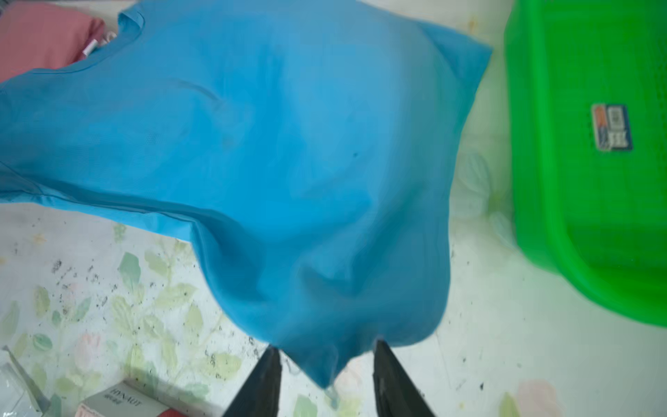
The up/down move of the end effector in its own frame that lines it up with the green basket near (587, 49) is 5.2 inches up.
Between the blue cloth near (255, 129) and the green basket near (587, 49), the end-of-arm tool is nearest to the blue cloth.
